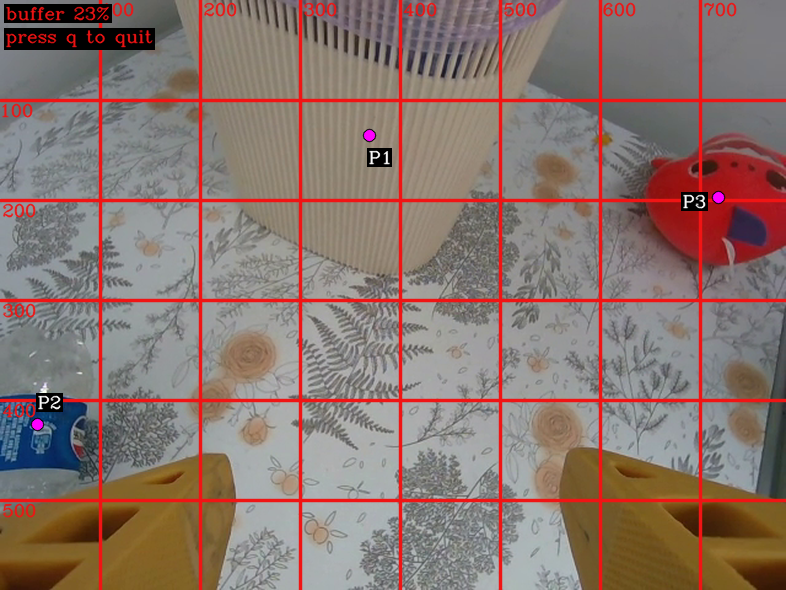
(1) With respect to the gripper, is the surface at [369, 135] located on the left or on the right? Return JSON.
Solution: {"estimate": "left"}
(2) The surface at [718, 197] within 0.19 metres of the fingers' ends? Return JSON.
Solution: {"estimate": false}
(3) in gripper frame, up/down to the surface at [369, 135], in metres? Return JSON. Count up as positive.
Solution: {"up_m": 0.035}
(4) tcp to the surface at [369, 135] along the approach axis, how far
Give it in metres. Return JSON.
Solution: {"estimate_m": 0.221}
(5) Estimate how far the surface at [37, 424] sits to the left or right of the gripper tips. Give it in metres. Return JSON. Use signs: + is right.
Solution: {"right_m": -0.200}
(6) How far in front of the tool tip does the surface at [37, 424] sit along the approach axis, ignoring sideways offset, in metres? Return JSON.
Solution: {"estimate_m": 0.139}
